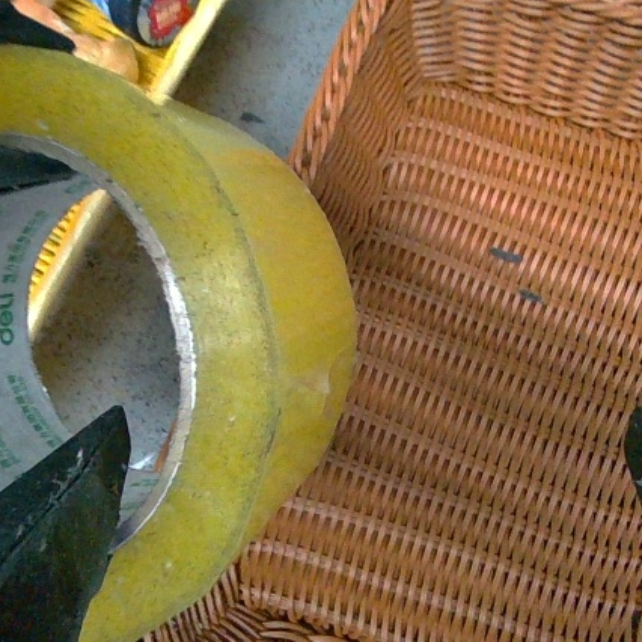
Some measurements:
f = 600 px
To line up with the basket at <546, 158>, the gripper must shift right.
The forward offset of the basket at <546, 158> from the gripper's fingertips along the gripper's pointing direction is 22.7 cm.
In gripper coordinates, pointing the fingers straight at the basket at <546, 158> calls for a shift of 11.0 cm to the right and 2.8 cm down.
